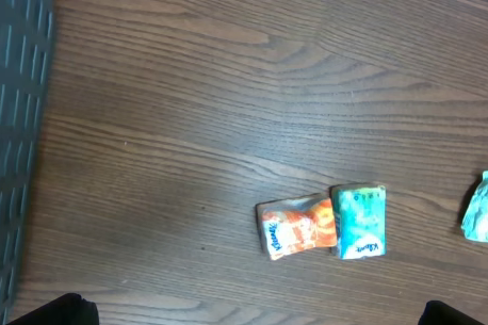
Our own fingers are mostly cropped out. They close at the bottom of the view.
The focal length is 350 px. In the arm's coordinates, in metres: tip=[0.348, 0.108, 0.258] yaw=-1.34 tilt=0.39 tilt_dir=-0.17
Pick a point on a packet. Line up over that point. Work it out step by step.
Packet: pixel (296, 222)
Where the gripper would land: (212, 199)
Error right in the image ≈ 0.081 m
Error up in the image ≈ -0.020 m
Image right, in the arm's axes = (cos(yaw), sin(yaw)) = (cos(-1.34), sin(-1.34)) = (0.229, -0.973)
Image up, in the arm's axes = (-sin(yaw), cos(yaw)) = (0.973, 0.229)
Move = error right * image right + error up * image up = 0.081 * (0.229, -0.973) + (-0.020) * (0.973, 0.229) = (-0.001, -0.083) m
Goal = tip + move = (0.348, 0.108) + (-0.001, -0.083) = (0.347, 0.025) m
Length of the move = sqrt((-0.001)^2 + (-0.083)^2) = 0.083 m
Lined up before the move (within 0.02 m)? 0.083 >= 0.02, so no
